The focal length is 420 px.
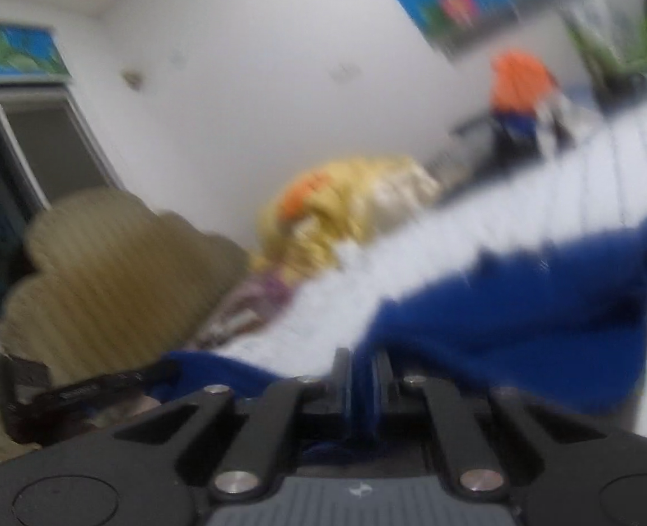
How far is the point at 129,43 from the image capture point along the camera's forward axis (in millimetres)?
2510

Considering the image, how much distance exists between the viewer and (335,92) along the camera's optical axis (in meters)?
2.404

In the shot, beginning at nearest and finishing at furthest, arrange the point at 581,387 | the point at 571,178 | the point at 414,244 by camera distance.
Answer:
the point at 581,387 < the point at 571,178 < the point at 414,244

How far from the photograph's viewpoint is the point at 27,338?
43.94 inches

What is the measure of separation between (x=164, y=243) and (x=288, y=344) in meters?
1.327

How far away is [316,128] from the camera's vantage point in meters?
2.497

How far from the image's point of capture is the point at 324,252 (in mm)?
1265

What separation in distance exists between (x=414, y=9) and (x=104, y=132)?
6.393 feet

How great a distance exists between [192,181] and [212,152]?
0.785 ft

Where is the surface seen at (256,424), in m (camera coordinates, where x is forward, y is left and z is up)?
(0.074, 0.013, -0.030)

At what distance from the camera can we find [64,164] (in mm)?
1720

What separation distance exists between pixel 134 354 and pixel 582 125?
1628mm

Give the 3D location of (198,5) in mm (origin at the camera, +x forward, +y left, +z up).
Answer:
(2357, 883, 1717)

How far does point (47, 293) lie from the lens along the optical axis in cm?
122.2

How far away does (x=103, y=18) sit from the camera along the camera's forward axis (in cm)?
247.2

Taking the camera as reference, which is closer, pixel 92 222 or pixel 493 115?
pixel 493 115

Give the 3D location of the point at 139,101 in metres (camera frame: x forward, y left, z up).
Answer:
(2.562, 1.298, 1.108)

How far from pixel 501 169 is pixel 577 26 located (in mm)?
1811

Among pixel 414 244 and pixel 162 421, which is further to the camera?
pixel 414 244

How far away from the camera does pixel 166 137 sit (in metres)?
2.669

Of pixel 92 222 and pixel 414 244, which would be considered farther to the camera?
pixel 92 222

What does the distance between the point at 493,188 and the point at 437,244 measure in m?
0.230

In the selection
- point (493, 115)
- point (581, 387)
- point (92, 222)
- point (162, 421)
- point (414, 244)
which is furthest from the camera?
point (92, 222)
